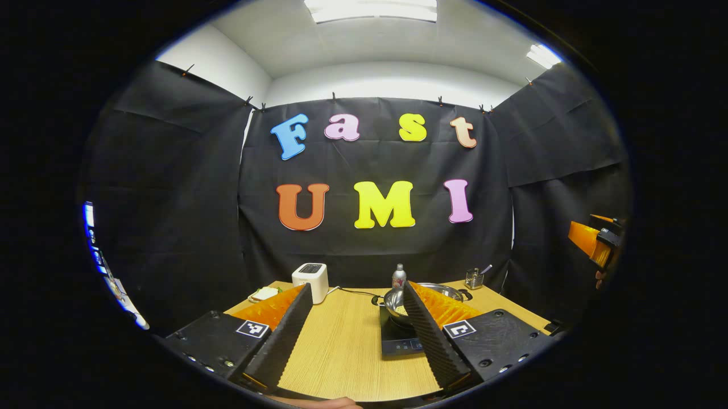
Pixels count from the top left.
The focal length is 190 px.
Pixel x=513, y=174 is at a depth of 86.0 centimetres.
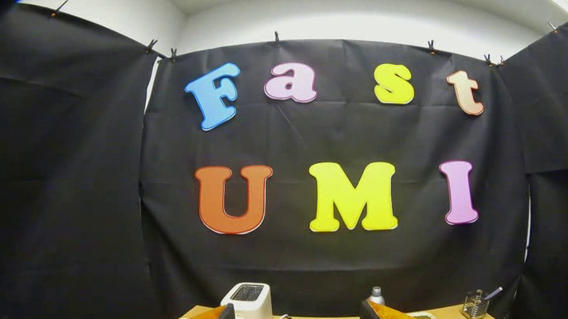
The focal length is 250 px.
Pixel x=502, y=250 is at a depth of 65.2 centimetres.
